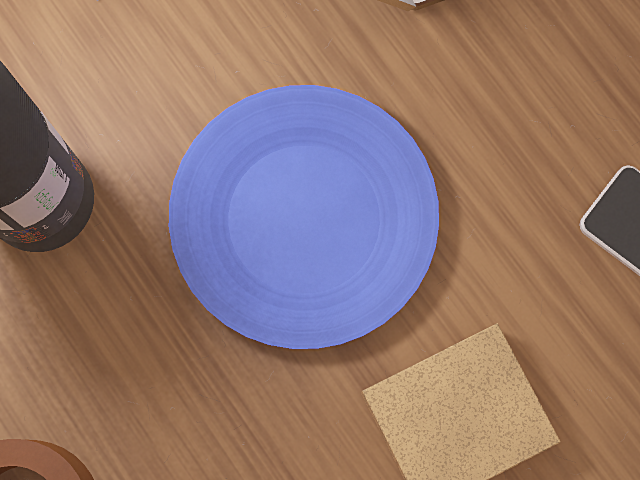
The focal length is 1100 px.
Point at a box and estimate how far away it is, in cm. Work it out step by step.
Location: (461, 412)
Endpoints: (390, 452), (528, 383)
Size in pixels = √((528 − 390)² + (452 − 383)²) = 154 px
Actual size ≈ 11.7 cm
Depth = focal length × actual size / size in pixels = 1100 × 11.7 / 154 = 83.6 cm
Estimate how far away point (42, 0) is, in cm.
91.5
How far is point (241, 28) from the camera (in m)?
0.911
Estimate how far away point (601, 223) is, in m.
0.871
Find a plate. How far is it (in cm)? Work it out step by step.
Location: (303, 217)
Endpoints: (169, 217), (438, 217)
Size in pixels = 438 − 169 = 269 px
Actual size ≈ 21.0 cm
Depth = focal length × actual size / size in pixels = 1100 × 21.0 / 269 = 85.9 cm
